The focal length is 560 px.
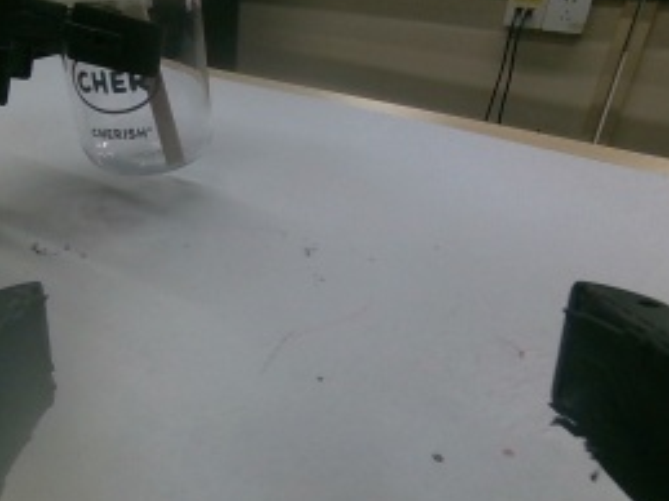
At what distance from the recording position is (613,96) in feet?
4.646

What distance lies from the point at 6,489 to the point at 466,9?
1.519 meters

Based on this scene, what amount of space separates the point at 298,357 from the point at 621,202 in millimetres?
240

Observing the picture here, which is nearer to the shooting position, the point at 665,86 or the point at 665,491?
the point at 665,491

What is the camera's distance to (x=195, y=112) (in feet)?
0.885

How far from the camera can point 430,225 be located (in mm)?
306

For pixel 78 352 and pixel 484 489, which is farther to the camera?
pixel 78 352

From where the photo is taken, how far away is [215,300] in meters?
0.230

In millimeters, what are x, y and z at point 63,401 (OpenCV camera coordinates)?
(-90, 50, 174)

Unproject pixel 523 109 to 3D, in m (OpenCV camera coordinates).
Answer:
(0.467, -0.354, 1.513)

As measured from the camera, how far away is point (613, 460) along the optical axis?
0.285 feet

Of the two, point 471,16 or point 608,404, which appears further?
point 471,16

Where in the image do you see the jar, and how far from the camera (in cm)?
[138,86], 24.8 cm

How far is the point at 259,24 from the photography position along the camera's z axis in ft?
5.447

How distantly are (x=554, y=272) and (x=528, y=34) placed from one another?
4.314ft

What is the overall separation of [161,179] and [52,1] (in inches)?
5.24

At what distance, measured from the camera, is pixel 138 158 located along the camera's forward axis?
0.266 meters

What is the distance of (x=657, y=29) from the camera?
4.362 ft
